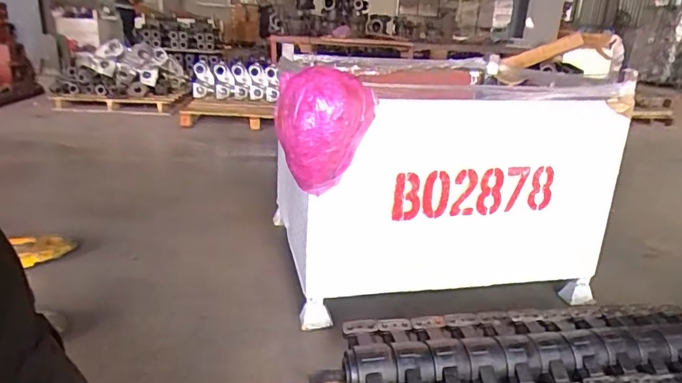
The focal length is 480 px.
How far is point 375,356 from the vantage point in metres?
1.036

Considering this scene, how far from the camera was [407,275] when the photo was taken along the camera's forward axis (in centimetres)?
156.2

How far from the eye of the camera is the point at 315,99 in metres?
1.064

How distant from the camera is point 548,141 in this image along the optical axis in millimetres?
1468

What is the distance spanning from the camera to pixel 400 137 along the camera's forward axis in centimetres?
136.5

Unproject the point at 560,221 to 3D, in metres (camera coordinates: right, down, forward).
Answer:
(0.720, 0.097, 1.583)

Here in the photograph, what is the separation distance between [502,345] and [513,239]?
0.540m

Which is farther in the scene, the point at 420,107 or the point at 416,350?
the point at 420,107

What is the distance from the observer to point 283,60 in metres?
2.088

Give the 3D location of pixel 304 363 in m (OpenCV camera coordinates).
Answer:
(-0.101, 0.480, 1.342)

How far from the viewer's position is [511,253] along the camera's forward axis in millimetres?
1581

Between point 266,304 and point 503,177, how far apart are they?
2.888 ft

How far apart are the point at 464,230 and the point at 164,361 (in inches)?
37.56

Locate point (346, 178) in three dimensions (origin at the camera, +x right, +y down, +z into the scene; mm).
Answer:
(15, -36, 1397)

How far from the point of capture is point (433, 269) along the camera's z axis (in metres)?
1.556

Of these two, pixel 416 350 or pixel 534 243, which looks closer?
pixel 416 350

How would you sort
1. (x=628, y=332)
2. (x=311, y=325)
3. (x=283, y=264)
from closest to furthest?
1. (x=628, y=332)
2. (x=311, y=325)
3. (x=283, y=264)

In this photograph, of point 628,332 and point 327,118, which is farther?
point 628,332

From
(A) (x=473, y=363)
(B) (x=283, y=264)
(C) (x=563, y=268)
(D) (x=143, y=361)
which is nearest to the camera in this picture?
(A) (x=473, y=363)

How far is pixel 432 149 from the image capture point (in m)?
1.408

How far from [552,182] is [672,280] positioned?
2.635 ft

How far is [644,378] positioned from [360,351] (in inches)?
24.98

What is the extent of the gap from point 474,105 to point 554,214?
48.0cm
